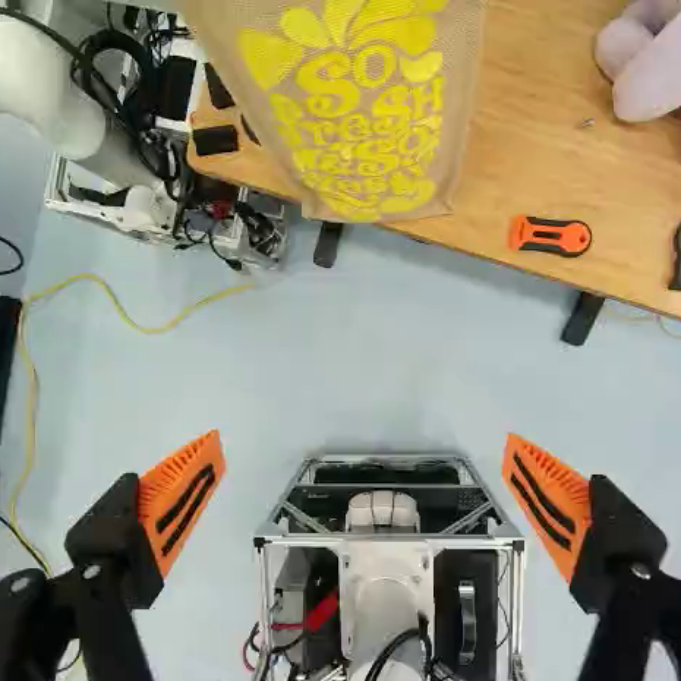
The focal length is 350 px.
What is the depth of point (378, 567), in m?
0.699
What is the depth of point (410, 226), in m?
0.518
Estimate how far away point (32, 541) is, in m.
1.401
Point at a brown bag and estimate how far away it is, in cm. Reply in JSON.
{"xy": [356, 88], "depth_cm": 28.2}
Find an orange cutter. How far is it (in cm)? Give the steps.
Pixel: (564, 237)
Edges: (510, 232), (590, 241)
Size in the image = √((590 - 510)² + (241 - 232)²) = 81 px
Physical size ≈ 10.9 cm
Distance = focal length × physical size / size in the image = 350 × 10.9 / 81 = 47.1 cm
